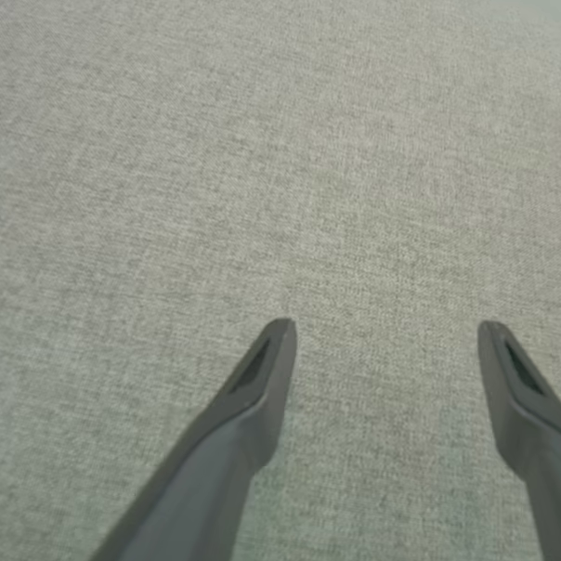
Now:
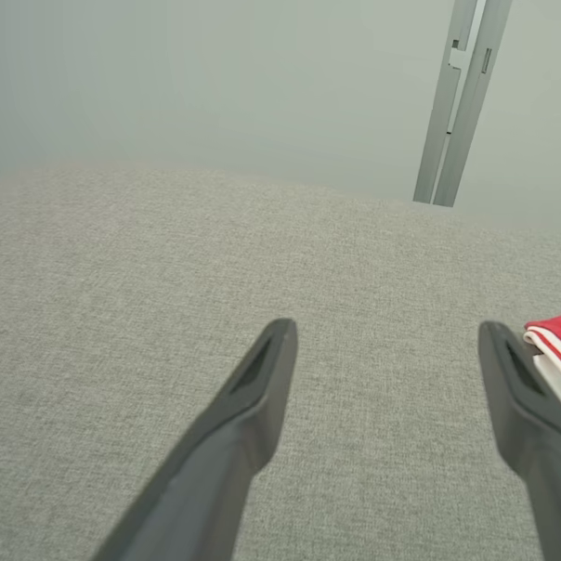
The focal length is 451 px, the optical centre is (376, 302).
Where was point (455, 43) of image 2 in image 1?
out of view
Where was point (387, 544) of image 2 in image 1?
[314, 372]
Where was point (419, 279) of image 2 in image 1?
[415, 43]
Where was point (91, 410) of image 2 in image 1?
out of view
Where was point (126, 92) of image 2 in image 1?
out of view
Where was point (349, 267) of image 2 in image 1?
[318, 13]
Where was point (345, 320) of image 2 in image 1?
[300, 75]
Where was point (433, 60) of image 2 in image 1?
out of view
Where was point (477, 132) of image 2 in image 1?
out of view
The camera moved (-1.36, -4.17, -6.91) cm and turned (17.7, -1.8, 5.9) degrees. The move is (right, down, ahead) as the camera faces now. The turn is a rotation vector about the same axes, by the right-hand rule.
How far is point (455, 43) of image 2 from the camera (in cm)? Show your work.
In image 1: out of view, so can't triangulate
Estimated depth ≈ 68.8 cm
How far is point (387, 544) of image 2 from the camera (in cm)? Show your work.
In image 1: (314, 372)
Lens distortion: small
Corrected for the turn = (314, 372) rotated by (-17.7, 1.8, -5.9) degrees = (339, 532)
Shift in x = 339 − 387 = -48 px
Pixels from centre = 339 − 376 = -37 px
Depth = (focal length × move right − pixels from centre × move ahead) / shift = (451 × (-1.36) − (-37) × (-6.91)) / (-48) = (-613.36 − 255.67) / (-48) = -869.03 / (-48) = 18.1 cm
